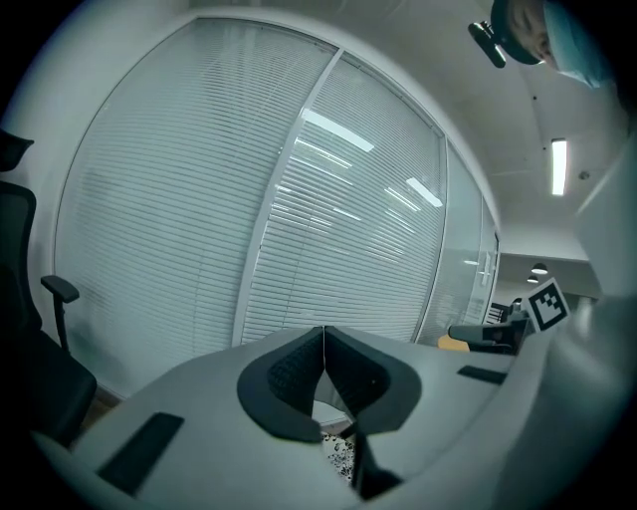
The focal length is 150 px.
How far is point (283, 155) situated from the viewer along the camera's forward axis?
49.9cm

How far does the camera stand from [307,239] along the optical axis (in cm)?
56.5

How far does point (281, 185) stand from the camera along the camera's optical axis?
51.3cm

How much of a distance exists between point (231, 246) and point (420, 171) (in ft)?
3.79

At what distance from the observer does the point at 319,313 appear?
1.978 ft

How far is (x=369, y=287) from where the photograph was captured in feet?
2.26

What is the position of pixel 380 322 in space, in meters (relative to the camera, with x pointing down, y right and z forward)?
(0.366, 0.330, 0.737)

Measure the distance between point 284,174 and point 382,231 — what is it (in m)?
0.51

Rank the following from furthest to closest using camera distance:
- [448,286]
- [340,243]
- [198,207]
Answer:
[448,286] → [340,243] → [198,207]

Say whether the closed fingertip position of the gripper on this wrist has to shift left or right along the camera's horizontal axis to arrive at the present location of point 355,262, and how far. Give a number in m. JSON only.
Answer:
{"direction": "right", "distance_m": 0.152}

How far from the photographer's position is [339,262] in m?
0.62

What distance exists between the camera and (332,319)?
2.060ft

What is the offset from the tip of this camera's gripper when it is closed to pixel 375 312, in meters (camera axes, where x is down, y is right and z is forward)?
(0.244, 0.281, 0.607)

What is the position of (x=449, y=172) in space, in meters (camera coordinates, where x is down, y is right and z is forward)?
(-0.680, 1.080, 0.925)

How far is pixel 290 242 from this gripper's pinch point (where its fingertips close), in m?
0.46

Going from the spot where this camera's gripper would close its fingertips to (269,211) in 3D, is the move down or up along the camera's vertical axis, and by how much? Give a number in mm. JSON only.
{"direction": "up", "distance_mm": 205}

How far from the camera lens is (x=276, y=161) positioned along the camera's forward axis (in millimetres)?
495

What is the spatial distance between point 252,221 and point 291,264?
8.15 inches

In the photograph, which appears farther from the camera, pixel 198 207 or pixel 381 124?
pixel 381 124

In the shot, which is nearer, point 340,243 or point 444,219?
point 340,243

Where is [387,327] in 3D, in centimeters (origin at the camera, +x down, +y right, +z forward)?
(41.3, 38.6, 76.1)

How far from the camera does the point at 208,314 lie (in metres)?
0.45

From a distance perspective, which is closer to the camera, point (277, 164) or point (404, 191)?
point (277, 164)

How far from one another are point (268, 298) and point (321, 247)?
0.28m

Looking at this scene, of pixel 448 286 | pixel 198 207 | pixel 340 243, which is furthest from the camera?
pixel 448 286

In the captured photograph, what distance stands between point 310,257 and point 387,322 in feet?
1.92

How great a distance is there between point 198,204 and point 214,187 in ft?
0.26
